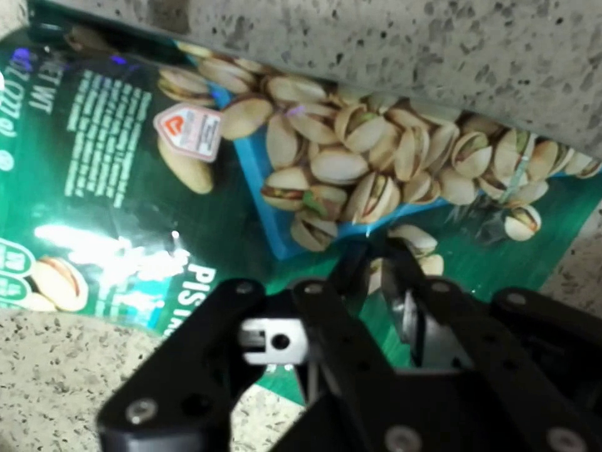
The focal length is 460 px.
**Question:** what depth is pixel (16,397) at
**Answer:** 22.7 centimeters

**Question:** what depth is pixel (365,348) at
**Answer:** 9.5 centimeters

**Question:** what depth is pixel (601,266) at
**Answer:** 18.4 centimeters

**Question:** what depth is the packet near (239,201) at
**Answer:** 14.3 centimeters

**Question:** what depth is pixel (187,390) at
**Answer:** 8.8 centimeters

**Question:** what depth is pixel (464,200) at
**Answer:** 15.3 centimeters

